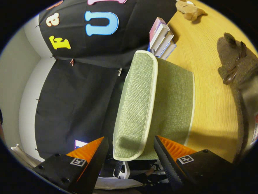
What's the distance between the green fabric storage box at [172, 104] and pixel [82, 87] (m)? About 1.201m.
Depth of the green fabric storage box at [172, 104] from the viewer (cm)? Estimated at 18.0cm.
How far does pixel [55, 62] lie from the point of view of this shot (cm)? Depth: 127.0cm.
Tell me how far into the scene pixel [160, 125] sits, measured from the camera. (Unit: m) About 0.166m.
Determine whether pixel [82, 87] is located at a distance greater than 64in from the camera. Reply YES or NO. NO.
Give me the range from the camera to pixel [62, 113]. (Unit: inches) Its depth is about 40.2in.
